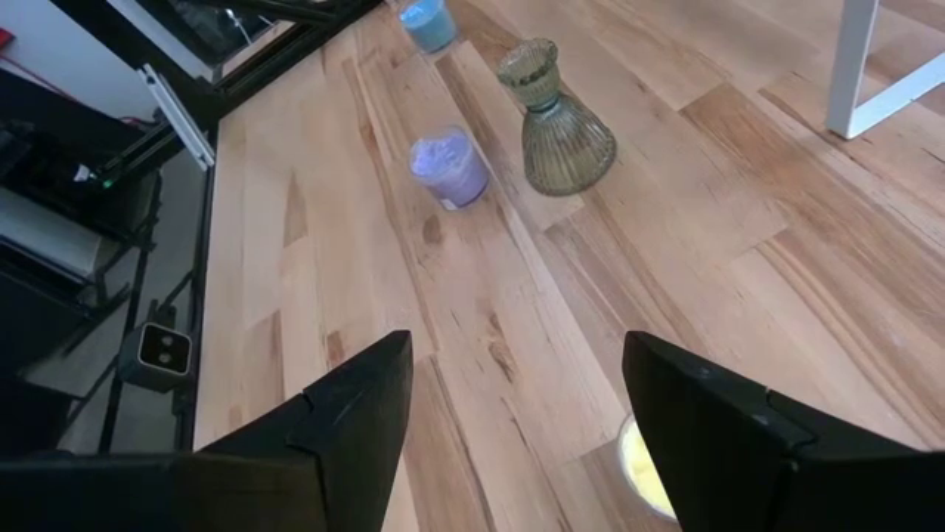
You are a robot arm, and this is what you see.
Say the move that gets the fingers lined up with the white stand seen at (851, 118).
a: left: 18.9 cm, then down: 4.1 cm
b: right: 18.9 cm, then down: 4.1 cm
c: left: 18.9 cm, then up: 4.1 cm
d: right: 18.9 cm, then up: 4.1 cm
Answer: d: right: 18.9 cm, then up: 4.1 cm
How far is the white stand seen at (851, 118) from me, looking through this camera?
a: 121.6 cm
b: 25.7 cm
c: 55.9 cm
d: 11.8 cm
Answer: b: 25.7 cm
